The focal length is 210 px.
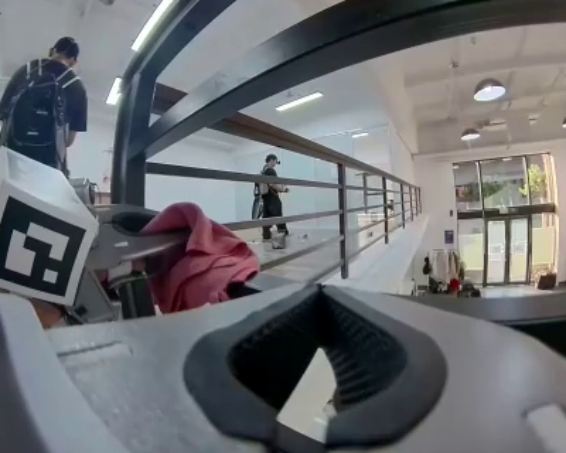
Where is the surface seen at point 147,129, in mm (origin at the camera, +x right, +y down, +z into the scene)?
(-213, -137, 288)

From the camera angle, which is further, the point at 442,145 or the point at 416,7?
the point at 442,145

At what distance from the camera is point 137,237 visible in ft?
0.590

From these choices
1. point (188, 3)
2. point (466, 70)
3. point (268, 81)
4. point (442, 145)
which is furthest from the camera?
point (442, 145)

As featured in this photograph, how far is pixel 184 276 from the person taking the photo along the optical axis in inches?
7.94

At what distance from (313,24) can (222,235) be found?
0.205 m

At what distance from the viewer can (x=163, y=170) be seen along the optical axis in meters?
0.555

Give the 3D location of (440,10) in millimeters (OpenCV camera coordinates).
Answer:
(78, -108, 55)

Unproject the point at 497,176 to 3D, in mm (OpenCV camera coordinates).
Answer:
(6438, -1228, 4423)

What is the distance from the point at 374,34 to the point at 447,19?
4.4cm

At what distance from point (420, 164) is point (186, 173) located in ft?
23.125

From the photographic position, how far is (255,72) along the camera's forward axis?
5.33 inches

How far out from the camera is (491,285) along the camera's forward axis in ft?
16.089

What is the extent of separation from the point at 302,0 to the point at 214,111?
5.439ft

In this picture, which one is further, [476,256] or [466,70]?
[476,256]

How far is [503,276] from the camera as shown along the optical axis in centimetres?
469.5

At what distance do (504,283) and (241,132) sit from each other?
8.397 m

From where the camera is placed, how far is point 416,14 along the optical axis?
6.3cm

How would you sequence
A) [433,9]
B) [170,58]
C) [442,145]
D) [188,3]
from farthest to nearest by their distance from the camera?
[442,145], [170,58], [188,3], [433,9]

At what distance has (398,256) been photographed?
81.10 inches

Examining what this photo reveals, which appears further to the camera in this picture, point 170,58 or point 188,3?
point 170,58

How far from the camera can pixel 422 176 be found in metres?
5.702

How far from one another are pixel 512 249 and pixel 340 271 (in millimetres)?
7146
